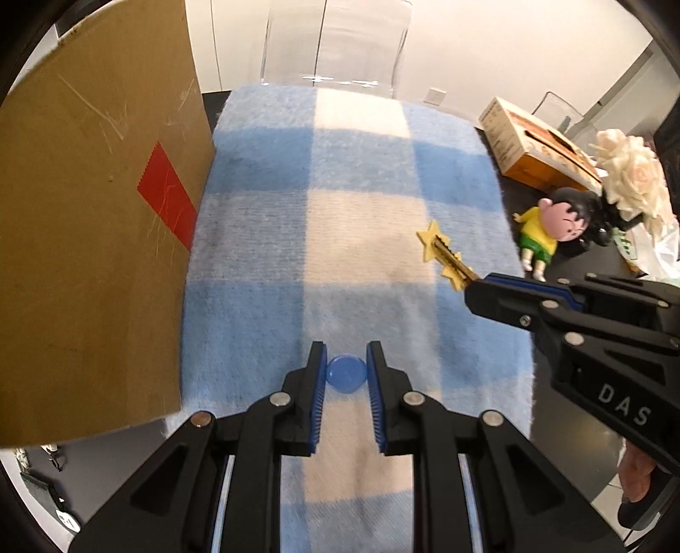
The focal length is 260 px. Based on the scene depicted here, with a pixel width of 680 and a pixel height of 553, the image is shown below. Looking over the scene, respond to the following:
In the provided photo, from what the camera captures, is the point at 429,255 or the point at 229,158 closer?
the point at 429,255

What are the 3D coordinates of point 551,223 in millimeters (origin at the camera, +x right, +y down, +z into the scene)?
(259, -74, 249)

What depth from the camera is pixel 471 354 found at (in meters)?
0.240

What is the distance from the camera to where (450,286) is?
256 mm

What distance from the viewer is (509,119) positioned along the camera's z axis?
0.293 m

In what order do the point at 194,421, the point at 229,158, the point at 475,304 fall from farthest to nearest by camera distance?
the point at 229,158 → the point at 475,304 → the point at 194,421

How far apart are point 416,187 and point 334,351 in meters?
0.204

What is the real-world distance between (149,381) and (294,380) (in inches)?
4.87

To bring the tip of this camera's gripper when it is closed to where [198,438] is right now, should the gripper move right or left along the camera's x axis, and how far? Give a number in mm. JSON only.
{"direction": "left", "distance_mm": 42}

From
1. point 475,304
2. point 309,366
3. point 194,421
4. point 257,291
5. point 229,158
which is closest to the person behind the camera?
point 194,421

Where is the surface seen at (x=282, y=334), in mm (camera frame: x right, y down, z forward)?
(-54, 46, 215)

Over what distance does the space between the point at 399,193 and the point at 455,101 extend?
45.19 inches

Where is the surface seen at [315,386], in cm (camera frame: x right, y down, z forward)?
(-1.1, 3.8, 8.8)

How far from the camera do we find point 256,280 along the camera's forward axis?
22.4 cm

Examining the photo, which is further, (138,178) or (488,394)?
(488,394)

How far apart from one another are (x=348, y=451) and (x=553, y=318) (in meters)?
0.198

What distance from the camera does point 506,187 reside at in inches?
12.90

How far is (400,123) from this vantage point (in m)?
0.315

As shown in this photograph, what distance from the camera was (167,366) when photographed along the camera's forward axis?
161 millimetres

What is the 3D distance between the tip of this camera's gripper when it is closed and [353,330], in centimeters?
9.7

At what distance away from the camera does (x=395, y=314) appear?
0.238 meters

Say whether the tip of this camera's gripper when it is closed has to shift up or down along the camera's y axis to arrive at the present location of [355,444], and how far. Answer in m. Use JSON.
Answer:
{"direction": "down", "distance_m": 0.110}

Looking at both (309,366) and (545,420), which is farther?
(545,420)

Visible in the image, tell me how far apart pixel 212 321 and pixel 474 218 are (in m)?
0.307

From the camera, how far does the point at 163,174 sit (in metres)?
0.145

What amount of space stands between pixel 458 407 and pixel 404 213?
211mm

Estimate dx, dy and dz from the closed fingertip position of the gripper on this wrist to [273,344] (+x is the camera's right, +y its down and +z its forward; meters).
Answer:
(-0.062, 0.019, 0.081)
